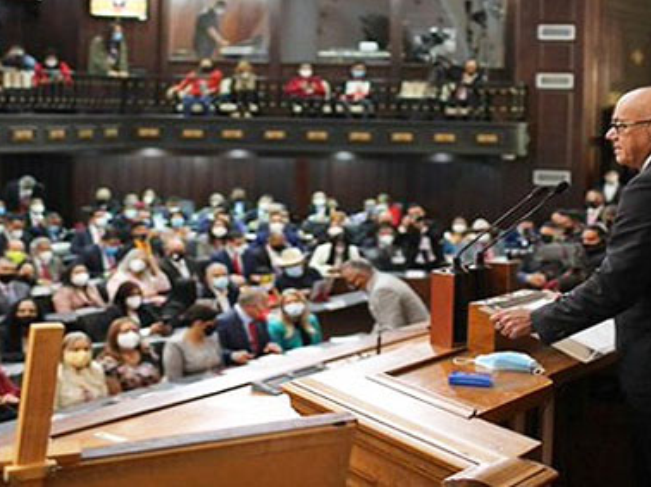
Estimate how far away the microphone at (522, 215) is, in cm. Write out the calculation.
Edge pixels: (473, 262), (564, 179)
True span across the view ≈ 42.1 cm
Apparent span = √((564 − 473)² + (262 − 179)²) = 123 px
Focal length ≈ 1140 px
Depth = focal length × true span / apparent span = 1140 × 42.1 / 123 = 390.2 cm
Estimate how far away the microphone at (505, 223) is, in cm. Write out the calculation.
Edge pixels: (457, 272), (549, 185)
True span across the view ≈ 44.6 cm
Apparent span = √((549 − 457)² + (272 − 185)²) = 127 px
Depth = focal length × true span / apparent span = 1140 × 44.6 / 127 = 400.3 cm
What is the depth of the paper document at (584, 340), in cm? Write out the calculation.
Edge pixels: (552, 347), (614, 321)
True span across the view ≈ 23.0 cm
Apparent span = √((614 − 552)² + (347 − 321)²) = 67 px
Depth = focal length × true span / apparent span = 1140 × 23.0 / 67 = 391.3 cm
